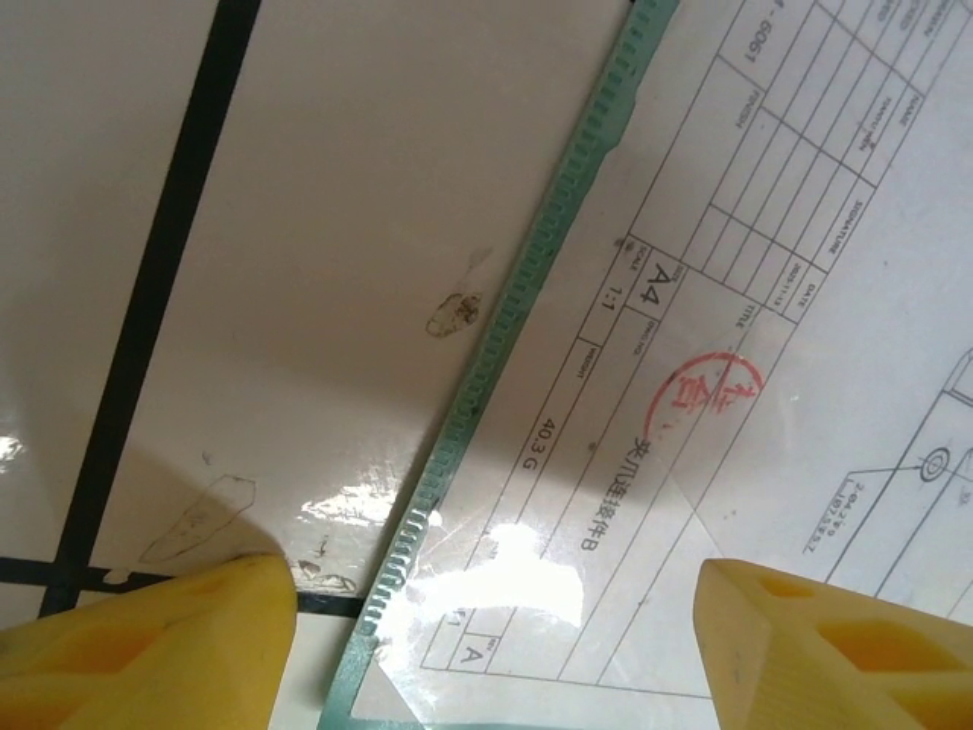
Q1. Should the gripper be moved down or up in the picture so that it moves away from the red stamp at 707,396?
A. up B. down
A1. B

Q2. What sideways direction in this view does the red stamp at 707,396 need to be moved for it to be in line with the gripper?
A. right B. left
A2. B

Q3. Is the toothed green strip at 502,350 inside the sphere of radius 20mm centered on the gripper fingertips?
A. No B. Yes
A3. A

